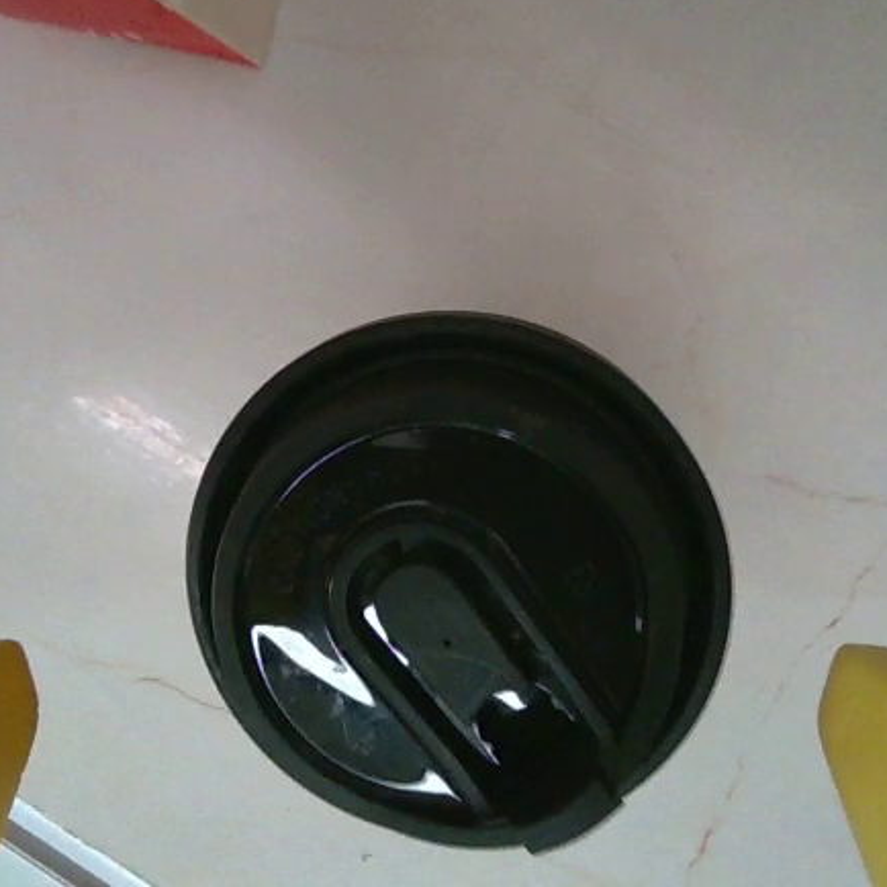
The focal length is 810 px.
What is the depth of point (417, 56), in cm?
20.5
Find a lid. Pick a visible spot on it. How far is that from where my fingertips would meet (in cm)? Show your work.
Where the fingertips would meet: pixel (428, 683), depth ≈ 9.4 cm
Lid: pixel (458, 561), depth ≈ 11.5 cm
Ahead = object depth − fingertip depth = 11.5 − 9.4 = 2.1 cm
Right of the fingertips ≈ 0.5 cm
Down from the fingertips ≈ -1.0 cm
Distance = √(ahead² + right² + down²) = √(2.1² + 0.5² + (-1.0)²) = 2.4 cm
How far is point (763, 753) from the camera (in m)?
0.221
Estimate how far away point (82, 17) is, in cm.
18.1
